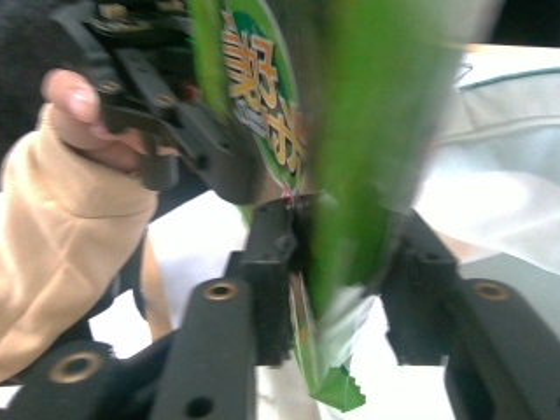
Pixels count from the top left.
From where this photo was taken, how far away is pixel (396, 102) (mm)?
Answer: 56 mm
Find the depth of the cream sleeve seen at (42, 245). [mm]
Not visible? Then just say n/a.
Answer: 272 mm
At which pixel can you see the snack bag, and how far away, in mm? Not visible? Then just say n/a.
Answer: (350, 158), 61 mm
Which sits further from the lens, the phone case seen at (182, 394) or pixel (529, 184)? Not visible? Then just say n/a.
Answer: n/a
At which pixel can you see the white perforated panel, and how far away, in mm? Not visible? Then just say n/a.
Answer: n/a
